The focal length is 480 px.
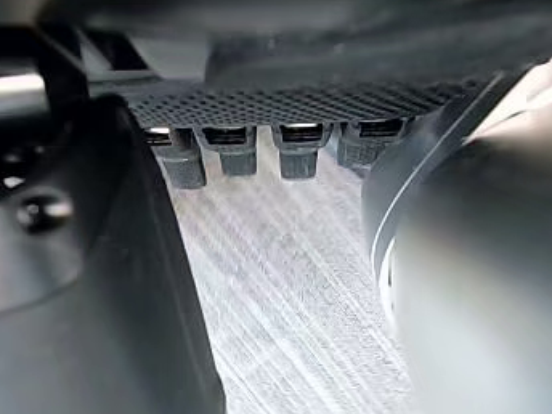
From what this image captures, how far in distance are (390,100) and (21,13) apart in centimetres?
5.8

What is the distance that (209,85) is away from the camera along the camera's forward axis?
0.232 feet

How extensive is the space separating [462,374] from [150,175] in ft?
0.189

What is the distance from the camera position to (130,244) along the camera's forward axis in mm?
56

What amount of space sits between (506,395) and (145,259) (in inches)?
2.18

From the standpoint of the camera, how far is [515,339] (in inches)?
2.78

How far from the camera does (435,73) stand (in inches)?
2.62

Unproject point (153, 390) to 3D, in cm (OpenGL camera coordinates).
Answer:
(-1.6, -2.3, -5.9)

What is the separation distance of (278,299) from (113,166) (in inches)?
16.21

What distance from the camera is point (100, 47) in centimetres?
5.9

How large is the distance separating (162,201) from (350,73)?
0.030 metres

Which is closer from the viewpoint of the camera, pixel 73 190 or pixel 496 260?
pixel 73 190

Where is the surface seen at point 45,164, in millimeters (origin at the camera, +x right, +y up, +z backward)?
(-23, 4, -48)

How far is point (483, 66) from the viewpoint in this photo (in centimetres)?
6.5

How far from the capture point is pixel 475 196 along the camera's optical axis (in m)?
0.086

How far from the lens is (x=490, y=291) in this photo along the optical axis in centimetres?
7.6

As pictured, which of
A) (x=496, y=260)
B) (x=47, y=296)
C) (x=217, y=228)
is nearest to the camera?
(x=47, y=296)

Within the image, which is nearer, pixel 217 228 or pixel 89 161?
pixel 89 161

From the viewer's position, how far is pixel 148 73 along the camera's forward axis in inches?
2.65

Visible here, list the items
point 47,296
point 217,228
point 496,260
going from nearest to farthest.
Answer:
point 47,296, point 496,260, point 217,228

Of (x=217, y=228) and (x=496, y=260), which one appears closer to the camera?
(x=496, y=260)

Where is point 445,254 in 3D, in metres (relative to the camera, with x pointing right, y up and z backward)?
(0.030, -0.008, -0.085)

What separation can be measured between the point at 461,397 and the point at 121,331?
5.6 centimetres
